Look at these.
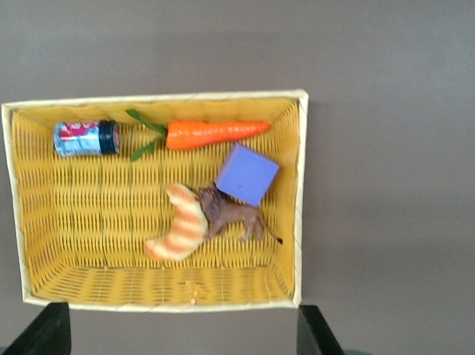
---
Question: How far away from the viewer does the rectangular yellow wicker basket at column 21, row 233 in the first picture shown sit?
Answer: 19.7 inches

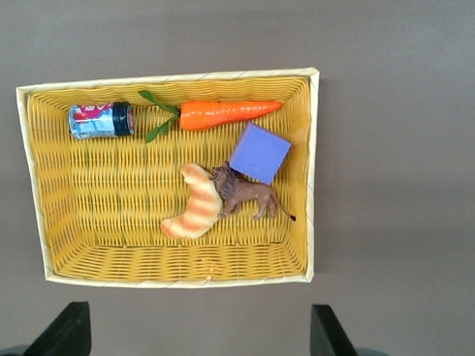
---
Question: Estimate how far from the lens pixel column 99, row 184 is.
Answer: 22.1 inches

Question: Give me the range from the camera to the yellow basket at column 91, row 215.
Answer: 22.5 inches

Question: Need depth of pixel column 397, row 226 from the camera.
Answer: 22.6 inches

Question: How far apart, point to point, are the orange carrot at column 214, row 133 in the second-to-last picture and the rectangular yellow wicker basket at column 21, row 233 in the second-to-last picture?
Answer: 11.5 inches

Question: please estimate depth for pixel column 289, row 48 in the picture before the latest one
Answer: 21.0 inches

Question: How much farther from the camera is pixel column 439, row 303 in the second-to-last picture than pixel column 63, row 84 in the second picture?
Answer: 5.6 inches

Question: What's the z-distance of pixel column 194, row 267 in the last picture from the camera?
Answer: 21.7 inches

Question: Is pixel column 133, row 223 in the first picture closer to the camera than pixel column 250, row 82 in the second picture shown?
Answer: No

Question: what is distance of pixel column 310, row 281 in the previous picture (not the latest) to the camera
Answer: 23.4 inches

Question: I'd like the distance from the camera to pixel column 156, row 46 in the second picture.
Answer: 20.5 inches

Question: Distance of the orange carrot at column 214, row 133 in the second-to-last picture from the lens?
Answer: 20.6 inches

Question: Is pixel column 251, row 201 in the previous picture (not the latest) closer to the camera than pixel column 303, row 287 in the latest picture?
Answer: Yes

